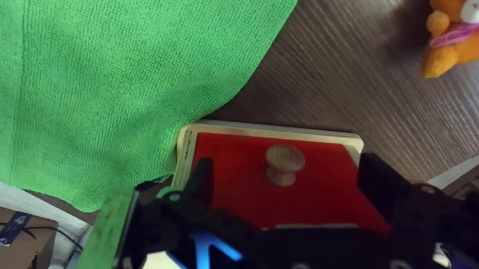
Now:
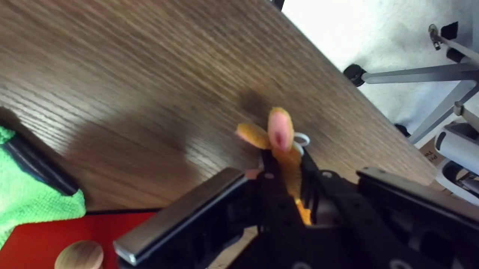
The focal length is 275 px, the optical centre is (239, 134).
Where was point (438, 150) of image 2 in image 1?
out of view
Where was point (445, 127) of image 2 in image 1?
out of view
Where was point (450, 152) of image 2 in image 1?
out of view
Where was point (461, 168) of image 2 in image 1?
out of view
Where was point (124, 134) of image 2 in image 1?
out of view
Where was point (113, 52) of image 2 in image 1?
out of view
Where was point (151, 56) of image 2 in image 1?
out of view
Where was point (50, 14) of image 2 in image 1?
out of view
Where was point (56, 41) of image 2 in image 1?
out of view
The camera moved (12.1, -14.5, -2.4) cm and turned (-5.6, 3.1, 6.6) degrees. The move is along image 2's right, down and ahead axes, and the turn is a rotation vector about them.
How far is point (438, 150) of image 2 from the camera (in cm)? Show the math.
Same point in image 1: out of view, so can't triangulate
Depth ≈ 63.5 cm
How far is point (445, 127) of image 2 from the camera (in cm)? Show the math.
Same point in image 1: out of view, so can't triangulate
Depth ≈ 63.3 cm
